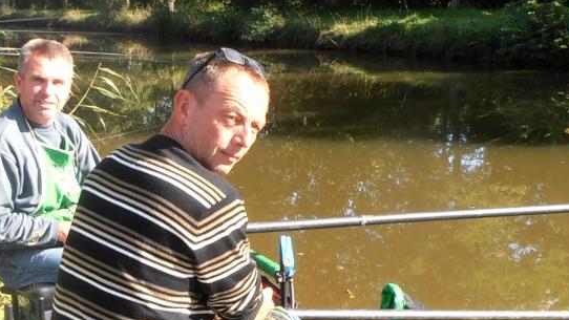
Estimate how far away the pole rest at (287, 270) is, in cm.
315.6
